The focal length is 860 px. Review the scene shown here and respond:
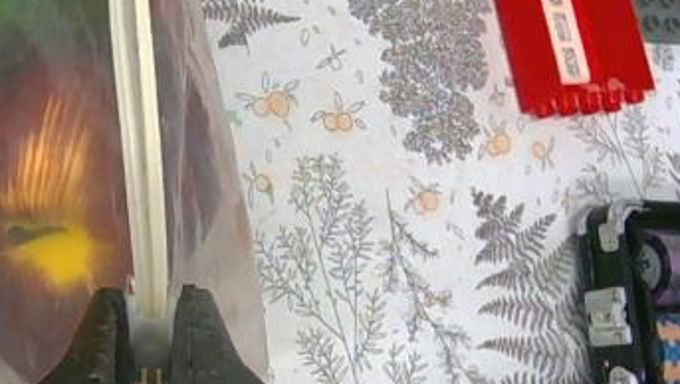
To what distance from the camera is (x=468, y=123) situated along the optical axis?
1.598 ft

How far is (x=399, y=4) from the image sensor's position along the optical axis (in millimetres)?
483

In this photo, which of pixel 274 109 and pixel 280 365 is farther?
pixel 274 109

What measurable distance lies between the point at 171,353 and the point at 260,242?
0.999 feet

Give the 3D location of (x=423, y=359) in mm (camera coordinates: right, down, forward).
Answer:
(39, 83, 441)

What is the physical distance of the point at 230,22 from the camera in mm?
430

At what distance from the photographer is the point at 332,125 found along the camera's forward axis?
44.6 centimetres

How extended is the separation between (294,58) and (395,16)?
0.069 metres

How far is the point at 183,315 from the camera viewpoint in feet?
0.409

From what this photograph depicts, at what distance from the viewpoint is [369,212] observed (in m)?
0.445

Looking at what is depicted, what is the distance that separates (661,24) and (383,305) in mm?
258

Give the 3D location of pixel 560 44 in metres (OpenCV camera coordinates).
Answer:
(0.116, -0.081, 0.504)

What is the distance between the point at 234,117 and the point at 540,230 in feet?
0.598

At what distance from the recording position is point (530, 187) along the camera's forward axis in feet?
1.629

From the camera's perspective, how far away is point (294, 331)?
41.1 centimetres

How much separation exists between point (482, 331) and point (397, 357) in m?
0.052

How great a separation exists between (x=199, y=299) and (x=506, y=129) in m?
0.384

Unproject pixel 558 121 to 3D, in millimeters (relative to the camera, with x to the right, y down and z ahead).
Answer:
(118, -39, 517)

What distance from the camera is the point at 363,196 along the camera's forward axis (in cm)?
44.5
